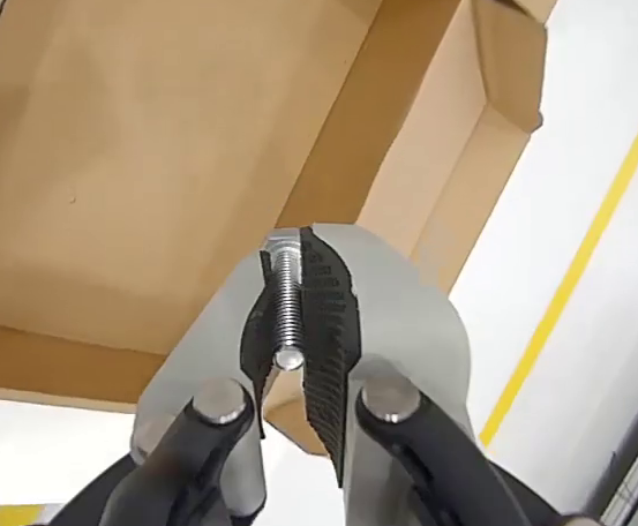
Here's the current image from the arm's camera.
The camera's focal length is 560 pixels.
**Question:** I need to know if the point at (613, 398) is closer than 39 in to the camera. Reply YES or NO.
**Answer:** NO

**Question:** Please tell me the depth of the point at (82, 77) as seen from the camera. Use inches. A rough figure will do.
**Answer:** 12 in

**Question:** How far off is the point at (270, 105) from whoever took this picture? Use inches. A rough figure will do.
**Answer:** 14 in

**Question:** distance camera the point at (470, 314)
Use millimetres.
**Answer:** 1676 mm

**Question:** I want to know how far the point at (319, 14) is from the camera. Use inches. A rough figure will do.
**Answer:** 14 in

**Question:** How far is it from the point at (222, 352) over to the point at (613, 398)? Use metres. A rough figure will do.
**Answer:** 2.71 m

